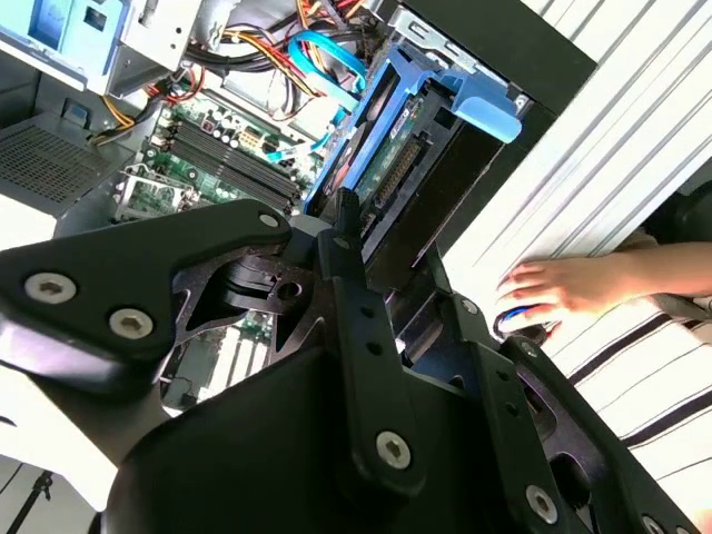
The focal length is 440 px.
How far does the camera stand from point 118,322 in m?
0.067

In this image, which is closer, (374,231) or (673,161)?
(374,231)

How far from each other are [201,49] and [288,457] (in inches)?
14.15

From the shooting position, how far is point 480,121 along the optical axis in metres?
0.118

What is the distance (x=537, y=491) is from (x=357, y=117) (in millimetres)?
155

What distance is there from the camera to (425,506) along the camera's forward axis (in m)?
0.066

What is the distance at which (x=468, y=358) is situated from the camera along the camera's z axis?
0.100 m

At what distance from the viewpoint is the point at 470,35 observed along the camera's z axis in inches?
9.84

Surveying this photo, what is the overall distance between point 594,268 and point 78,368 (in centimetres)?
55.5

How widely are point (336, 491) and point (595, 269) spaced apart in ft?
1.753

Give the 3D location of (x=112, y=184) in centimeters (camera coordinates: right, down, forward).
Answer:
(-23.0, -7.7, 41.5)

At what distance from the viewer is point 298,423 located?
70 millimetres

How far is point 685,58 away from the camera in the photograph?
417 mm

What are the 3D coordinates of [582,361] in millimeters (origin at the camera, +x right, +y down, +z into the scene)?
(311, 132, 598)

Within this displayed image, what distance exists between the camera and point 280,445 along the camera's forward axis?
6.5 centimetres

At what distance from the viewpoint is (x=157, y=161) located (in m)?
0.440

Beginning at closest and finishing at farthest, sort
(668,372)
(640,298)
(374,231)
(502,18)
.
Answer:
(374,231) → (502,18) → (640,298) → (668,372)

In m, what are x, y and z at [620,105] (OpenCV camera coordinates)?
(0.268, -0.161, 0.440)

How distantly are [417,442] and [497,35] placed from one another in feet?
0.827

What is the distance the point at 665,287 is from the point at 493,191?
36.9 centimetres

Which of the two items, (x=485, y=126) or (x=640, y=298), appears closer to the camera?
(x=485, y=126)

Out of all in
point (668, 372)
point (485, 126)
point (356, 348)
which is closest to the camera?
point (356, 348)
